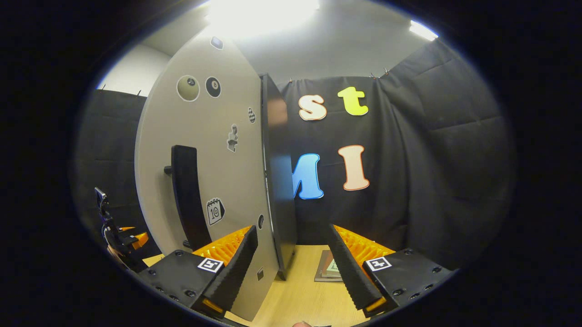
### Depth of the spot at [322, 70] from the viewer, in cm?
Roughly 88.4 cm.

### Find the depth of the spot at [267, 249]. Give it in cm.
Looks like 33.5 cm.

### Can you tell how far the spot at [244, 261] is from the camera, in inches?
It's about 3.7 in away.

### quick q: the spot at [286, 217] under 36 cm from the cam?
no

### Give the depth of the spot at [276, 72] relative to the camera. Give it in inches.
The depth is 36.9 in.

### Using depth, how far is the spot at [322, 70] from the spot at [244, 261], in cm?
126.1 cm or so.

